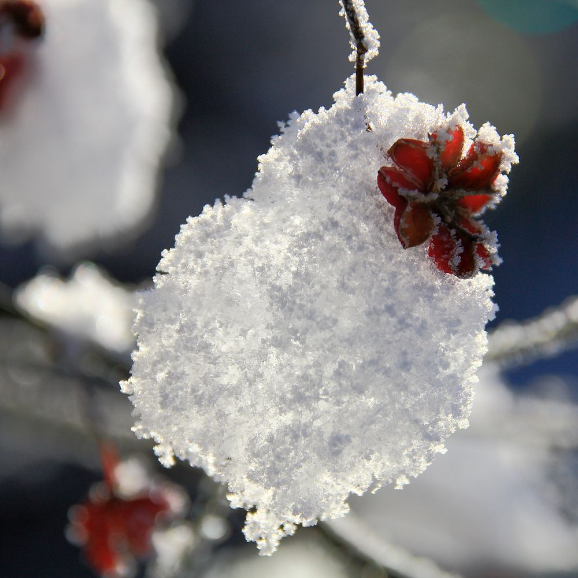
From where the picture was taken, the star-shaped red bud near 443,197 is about 0.113 meters away.
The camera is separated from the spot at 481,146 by 0.112 meters.
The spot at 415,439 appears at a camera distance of 0.112 meters.
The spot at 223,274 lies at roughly 0.112 meters from the camera.
